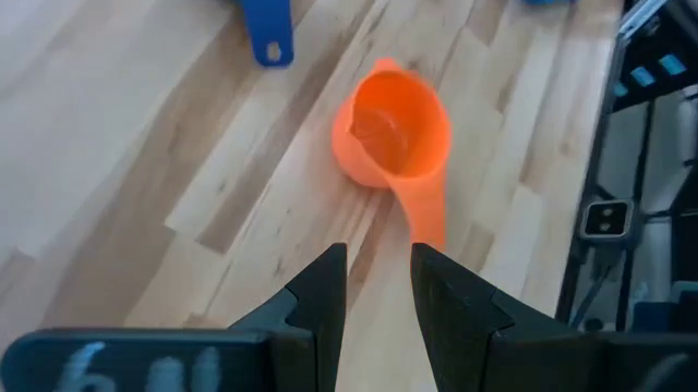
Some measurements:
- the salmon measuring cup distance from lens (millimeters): 307
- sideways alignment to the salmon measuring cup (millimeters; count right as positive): 24
